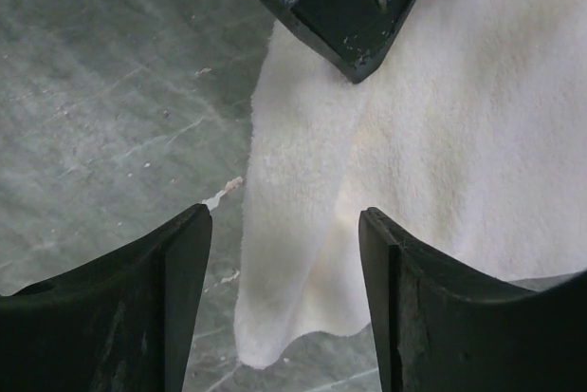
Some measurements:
| forward gap from the fingertips along the approach axis to the white towel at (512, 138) | 5.7 cm. |
| the white towel side-to-side offset from the gripper axis | 10.9 cm to the right. |
